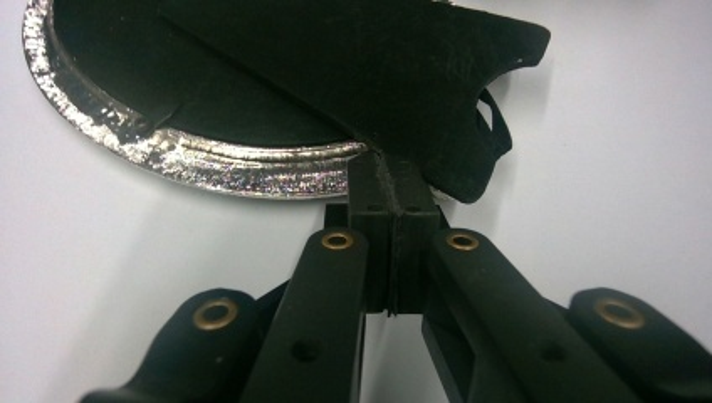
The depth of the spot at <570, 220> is 115 millimetres.
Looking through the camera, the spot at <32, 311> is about 103 millimetres away.
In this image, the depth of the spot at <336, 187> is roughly 101 millimetres.
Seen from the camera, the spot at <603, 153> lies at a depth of 125 millimetres.
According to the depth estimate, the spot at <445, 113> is 106 millimetres from the camera.
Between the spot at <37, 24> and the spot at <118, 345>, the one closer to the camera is the spot at <118, 345>.
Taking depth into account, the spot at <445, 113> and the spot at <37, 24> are 149 millimetres apart.
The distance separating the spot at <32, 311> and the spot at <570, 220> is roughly 162 millimetres.
